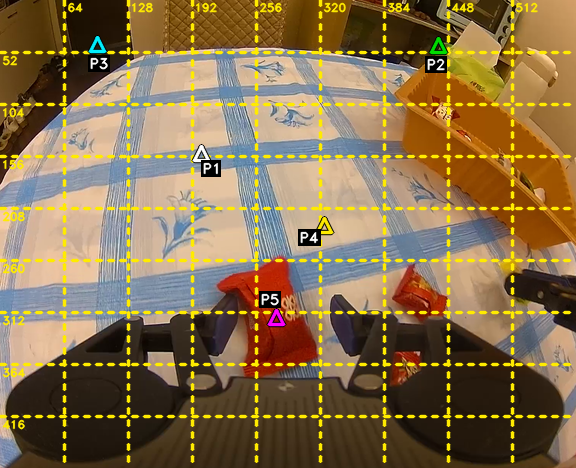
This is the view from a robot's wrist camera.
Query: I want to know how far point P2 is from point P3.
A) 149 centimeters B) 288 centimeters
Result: B) 288 centimeters
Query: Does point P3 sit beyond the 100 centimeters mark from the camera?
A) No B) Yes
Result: B) Yes
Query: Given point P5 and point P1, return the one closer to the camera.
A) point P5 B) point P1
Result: A) point P5
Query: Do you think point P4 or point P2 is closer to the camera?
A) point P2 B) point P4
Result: B) point P4
